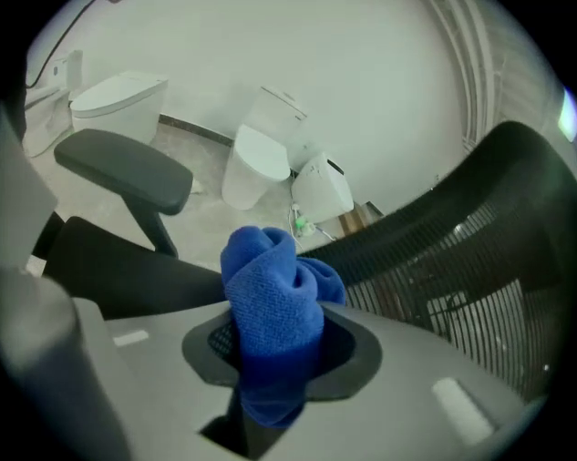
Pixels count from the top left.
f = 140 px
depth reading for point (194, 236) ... 72 centimetres.
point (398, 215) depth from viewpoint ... 10 centimetres.
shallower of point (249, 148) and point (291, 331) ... Point (291, 331).
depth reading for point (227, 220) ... 90 centimetres.
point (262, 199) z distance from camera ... 120 centimetres.
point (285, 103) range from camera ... 69 centimetres.
